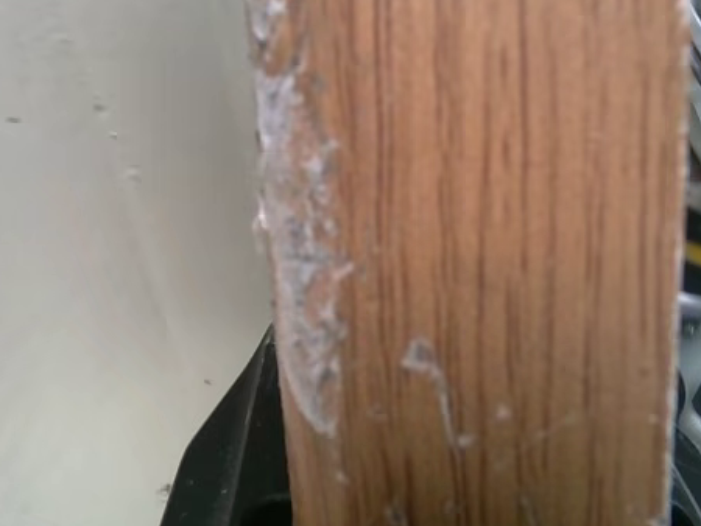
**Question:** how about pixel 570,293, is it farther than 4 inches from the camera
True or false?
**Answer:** False

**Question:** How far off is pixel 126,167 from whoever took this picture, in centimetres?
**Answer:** 13.2 centimetres or so.

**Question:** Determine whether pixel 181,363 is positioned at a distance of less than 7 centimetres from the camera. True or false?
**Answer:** False

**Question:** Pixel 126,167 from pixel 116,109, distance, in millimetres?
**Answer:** Straight line: 12 millimetres.

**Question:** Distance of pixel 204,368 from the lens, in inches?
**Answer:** Maybe 5.7 inches.

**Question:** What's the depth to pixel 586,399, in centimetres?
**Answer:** 5.6 centimetres or so.

